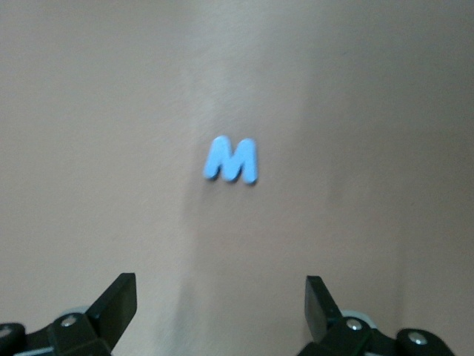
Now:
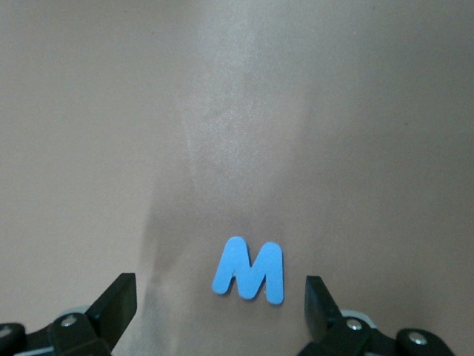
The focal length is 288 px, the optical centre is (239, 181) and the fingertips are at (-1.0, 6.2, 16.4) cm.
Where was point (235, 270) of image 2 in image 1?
[220, 159]
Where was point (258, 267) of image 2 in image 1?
[238, 156]
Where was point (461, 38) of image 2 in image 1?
out of view
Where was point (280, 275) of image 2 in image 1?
[254, 161]
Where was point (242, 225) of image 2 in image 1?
[226, 127]
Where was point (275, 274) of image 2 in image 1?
[250, 160]
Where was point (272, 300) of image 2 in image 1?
[248, 179]
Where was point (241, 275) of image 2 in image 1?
[225, 163]
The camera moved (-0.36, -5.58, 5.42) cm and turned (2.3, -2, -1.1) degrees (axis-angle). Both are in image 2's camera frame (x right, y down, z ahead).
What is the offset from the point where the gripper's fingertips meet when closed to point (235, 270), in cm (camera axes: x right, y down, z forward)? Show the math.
In image 1: (220, 159)
Lens distortion: small
With the camera's turn undone = (220, 159) rotated by (-2.3, 2, 1.1) degrees = (230, 170)
Shift in y = 170 - 270 = -100 px
Pixels from centre = 170 - 181 = -11 px
Depth = (focal length · move down - pixels from centre · move ahead) / shift = (288 · (-5.58) - (-11) · 5.42) / (-100) = (-1607.04 - (-59.62)) / (-100) = -1547.42 / (-100) = 15.5 cm
Right of the camera = (x - centre x) · depth / focal length = (235 - 239) · 15.5 / 288 = -0.2 cm
Down from the camera = (y - centre y) · depth / focal length = (270 - 181) · 15.5 / 288 = 4.8 cm
From the fingertips = (right, down, depth) - fingertips = (-0.2, 4.8, 15.5) - (-1.0, 6.2, 16.4) = (0.8, -1.4, -0.9) cm
Would the fingertips close on that exact spot? maybe
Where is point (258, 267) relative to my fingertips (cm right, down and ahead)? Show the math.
In image 1: (238, 156)
Lens distortion: small
With the camera's turn undone = (238, 156) rotated by (-2.3, 2, 1.1) degrees = (248, 168)
Shift in y = 168 - 267 = -99 px
Pixels from centre = 168 - 181 = -13 px
Depth = (focal length · move down - pixels from centre · move ahead) / shift = (288 · (-5.58) - (-13) · 5.42) / (-99) = (-1607.04 - (-70.46)) / (-99) = -1536.58 / (-99) = 15.5 cm
Right of the camera = (x - centre x) · depth / focal length = (258 - 239) · 15.5 / 288 = 1.0 cm
Down from the camera = (y - centre y) · depth / focal length = (267 - 181) · 15.5 / 288 = 4.6 cm
From the fingertips = (right, down, depth) - fingertips = (1.0, 4.6, 15.5) - (-1.0, 6.2, 16.4) = (2.0, -1.6, -0.9) cm
Would the fingertips close on that exact spot? maybe
